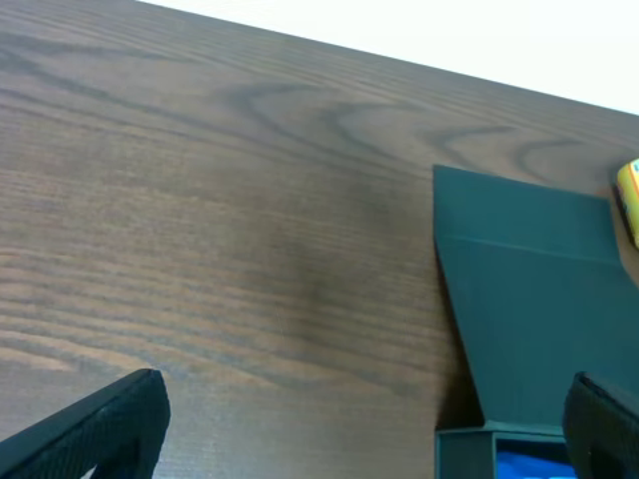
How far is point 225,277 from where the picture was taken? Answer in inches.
Its depth is about 13.6 in.

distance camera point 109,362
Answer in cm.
Close to 30.9 cm.

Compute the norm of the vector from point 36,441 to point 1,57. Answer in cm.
That's roughly 44.0 cm.

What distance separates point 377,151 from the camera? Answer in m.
Looks like 0.416 m.

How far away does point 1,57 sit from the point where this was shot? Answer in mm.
395 mm, roughly.

